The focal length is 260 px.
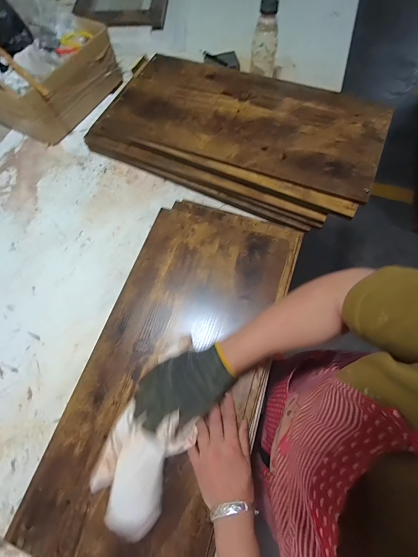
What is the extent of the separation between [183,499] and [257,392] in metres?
0.183

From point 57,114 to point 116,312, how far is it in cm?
56.1

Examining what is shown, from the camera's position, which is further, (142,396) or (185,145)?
(185,145)

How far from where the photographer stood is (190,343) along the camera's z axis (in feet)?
1.445

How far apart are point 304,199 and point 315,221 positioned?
50 mm

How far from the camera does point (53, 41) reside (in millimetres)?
726

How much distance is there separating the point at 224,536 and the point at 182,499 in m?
0.077

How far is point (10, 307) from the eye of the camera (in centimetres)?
53.2

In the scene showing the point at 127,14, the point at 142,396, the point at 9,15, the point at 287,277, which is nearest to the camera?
the point at 142,396

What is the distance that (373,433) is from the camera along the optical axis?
0.693ft

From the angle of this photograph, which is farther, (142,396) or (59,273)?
(59,273)

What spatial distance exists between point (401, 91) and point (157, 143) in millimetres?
2313

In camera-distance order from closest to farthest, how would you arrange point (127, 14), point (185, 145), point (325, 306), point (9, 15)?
point (325, 306)
point (185, 145)
point (9, 15)
point (127, 14)

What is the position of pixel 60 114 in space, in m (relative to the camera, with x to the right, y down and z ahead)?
(-0.382, -0.423, 0.667)

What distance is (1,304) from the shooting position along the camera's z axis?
1.753 feet

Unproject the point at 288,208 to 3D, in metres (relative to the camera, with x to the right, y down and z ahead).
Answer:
(0.162, -0.142, 0.529)

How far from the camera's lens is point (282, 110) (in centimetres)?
58.2

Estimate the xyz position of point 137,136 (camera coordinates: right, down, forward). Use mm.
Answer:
(-159, -317, 578)

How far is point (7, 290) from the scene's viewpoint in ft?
1.781

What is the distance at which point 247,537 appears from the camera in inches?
12.45

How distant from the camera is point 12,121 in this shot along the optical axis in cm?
70.3

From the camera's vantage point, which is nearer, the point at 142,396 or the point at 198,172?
the point at 142,396

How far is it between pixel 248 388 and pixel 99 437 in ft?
0.808
